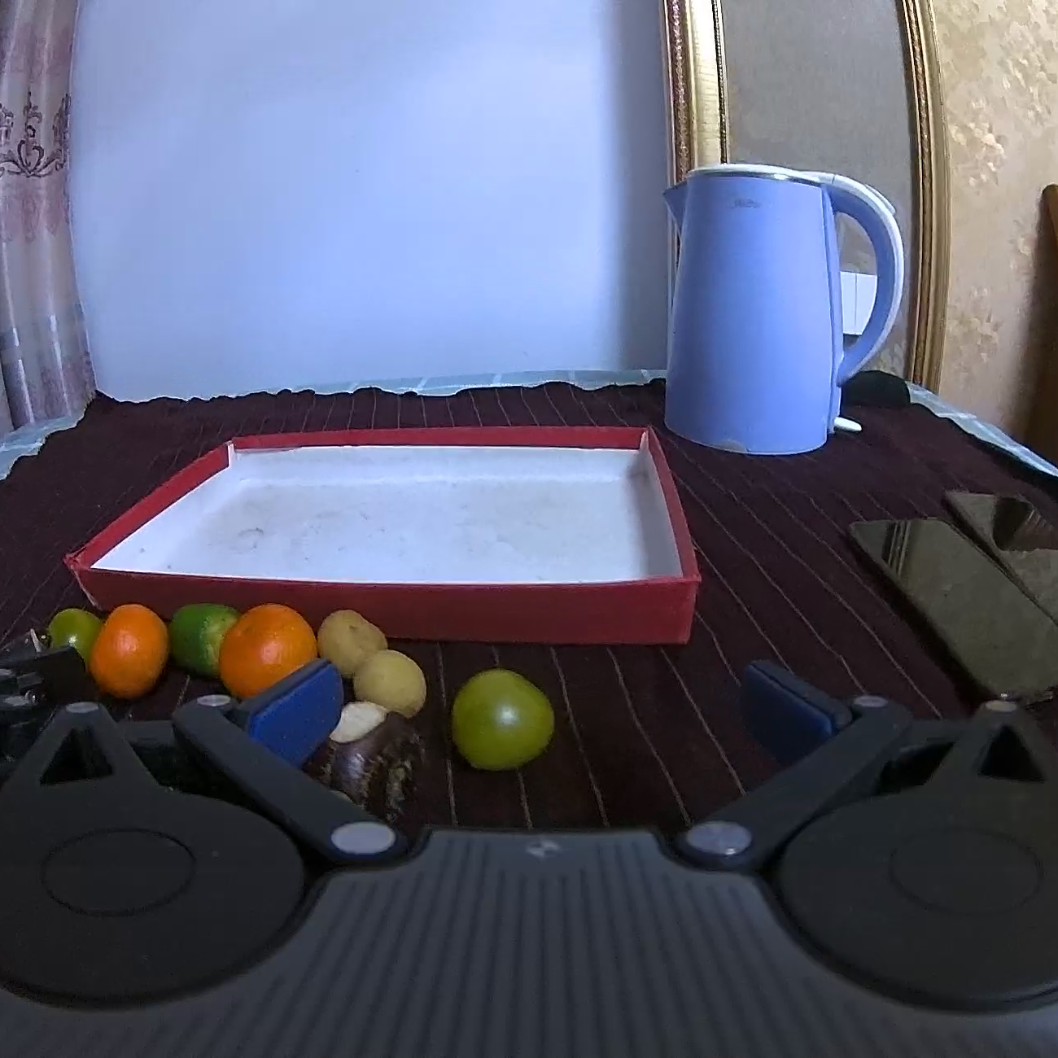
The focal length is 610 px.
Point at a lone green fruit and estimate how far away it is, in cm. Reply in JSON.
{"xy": [502, 719], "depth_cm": 18.4}
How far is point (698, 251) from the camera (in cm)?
44.1
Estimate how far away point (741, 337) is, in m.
0.438
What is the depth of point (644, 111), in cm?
74.8
